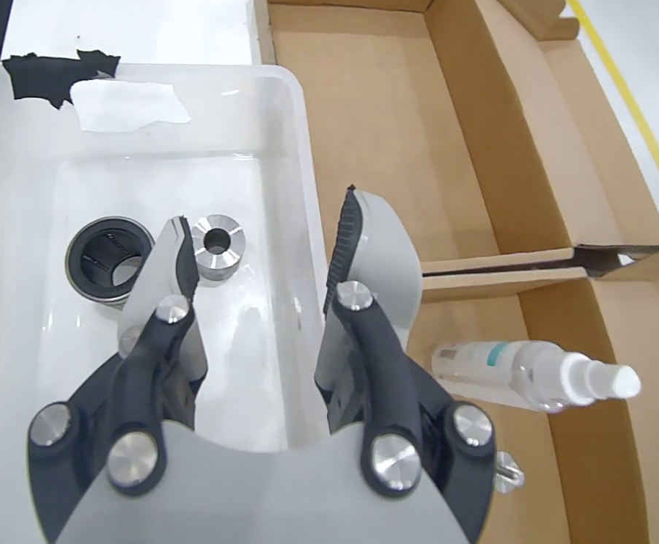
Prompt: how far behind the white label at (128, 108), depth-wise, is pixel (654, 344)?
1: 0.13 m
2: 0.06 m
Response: 1

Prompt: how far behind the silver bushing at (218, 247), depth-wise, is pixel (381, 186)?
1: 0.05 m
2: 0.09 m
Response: 2

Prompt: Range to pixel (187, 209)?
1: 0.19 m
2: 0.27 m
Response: 2

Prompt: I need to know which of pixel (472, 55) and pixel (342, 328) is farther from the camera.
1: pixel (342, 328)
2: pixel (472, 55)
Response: 2

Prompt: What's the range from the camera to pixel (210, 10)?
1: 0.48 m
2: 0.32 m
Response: 2

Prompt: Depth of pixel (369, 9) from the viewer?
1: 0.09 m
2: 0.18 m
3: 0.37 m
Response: 3

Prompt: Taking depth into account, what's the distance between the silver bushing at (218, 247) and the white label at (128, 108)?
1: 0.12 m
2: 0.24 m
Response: 1

